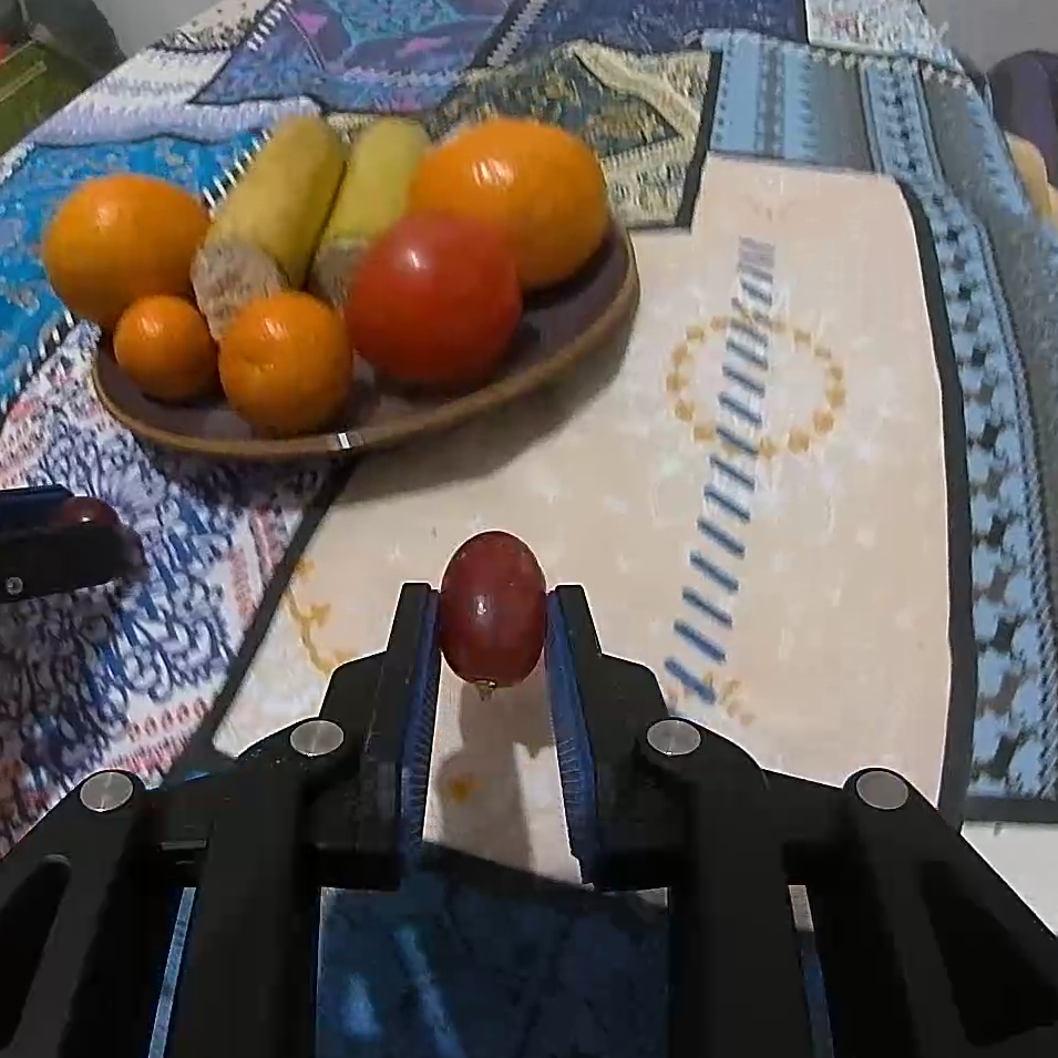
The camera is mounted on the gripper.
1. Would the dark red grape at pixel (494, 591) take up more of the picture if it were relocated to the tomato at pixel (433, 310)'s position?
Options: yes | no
no
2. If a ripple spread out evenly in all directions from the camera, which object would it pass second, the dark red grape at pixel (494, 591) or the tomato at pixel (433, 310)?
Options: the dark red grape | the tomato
the tomato
